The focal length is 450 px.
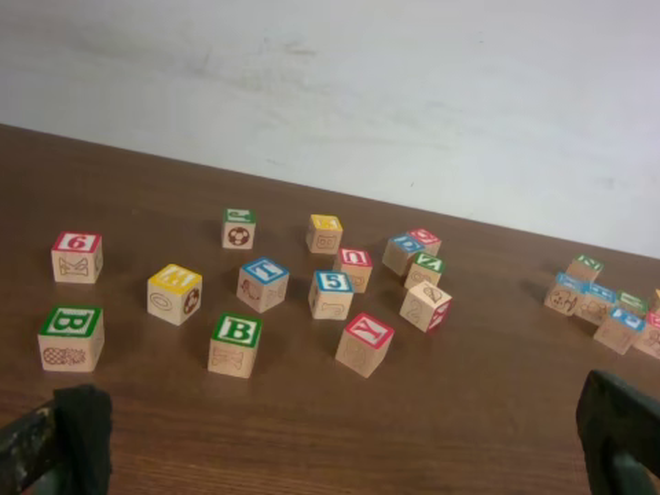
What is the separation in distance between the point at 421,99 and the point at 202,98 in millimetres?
280

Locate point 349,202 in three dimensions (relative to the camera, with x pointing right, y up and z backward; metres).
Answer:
(0.027, 0.060, -0.607)

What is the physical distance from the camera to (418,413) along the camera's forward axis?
31.9 cm

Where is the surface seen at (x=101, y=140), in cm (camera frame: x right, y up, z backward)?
(-31.1, 14.4, -60.3)

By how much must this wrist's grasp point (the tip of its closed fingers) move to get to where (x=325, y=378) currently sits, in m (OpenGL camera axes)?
(-0.003, -0.063, -0.233)

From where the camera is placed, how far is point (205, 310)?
365 mm

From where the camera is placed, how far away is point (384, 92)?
0.564m

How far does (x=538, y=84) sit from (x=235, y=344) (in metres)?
0.493

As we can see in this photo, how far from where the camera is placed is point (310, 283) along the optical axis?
426mm

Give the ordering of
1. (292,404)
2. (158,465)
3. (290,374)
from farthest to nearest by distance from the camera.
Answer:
1. (290,374)
2. (292,404)
3. (158,465)

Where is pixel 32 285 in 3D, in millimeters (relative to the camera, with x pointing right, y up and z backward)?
(-232, -30, -346)

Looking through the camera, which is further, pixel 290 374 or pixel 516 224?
pixel 516 224

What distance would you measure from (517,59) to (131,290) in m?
0.504

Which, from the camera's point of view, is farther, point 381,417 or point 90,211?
point 90,211

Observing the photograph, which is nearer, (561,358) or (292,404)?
(292,404)

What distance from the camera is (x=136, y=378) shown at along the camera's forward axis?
0.293 m

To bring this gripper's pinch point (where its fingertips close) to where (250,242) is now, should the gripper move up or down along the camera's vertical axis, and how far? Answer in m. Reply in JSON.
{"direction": "up", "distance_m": 0.039}

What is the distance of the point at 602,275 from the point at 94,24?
28.13 inches

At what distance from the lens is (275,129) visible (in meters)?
0.590

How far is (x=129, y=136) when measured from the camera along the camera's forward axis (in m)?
0.599

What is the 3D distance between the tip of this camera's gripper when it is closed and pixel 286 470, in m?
0.193

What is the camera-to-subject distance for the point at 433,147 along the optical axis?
59.7 centimetres

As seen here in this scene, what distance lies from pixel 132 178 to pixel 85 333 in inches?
12.01

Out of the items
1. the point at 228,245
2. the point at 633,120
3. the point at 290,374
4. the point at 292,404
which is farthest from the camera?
the point at 633,120

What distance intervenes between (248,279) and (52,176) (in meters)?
0.296

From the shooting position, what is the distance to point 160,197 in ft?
1.675

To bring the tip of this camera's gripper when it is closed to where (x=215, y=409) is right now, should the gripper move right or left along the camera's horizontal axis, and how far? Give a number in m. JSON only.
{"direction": "left", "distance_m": 0.073}
